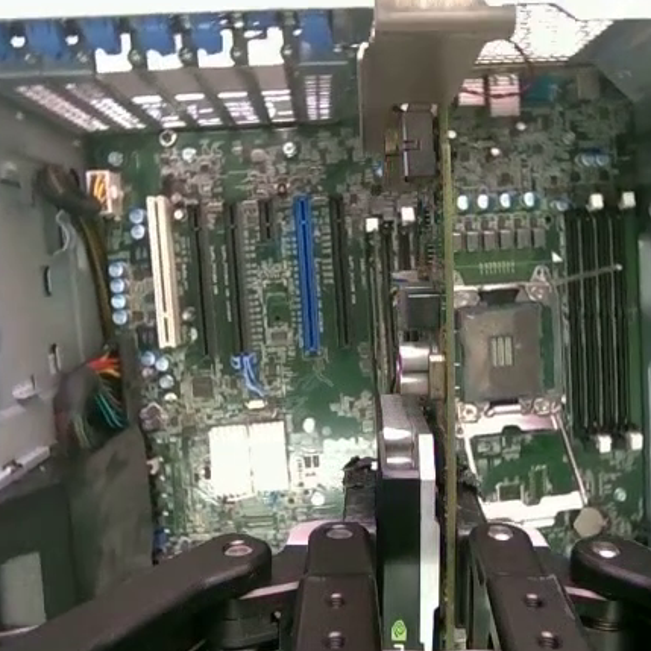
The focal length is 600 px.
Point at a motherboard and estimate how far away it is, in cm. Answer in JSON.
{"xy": [257, 243], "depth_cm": 35.1}
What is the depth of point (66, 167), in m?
0.316
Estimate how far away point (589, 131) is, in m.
0.366
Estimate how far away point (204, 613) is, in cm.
9.1
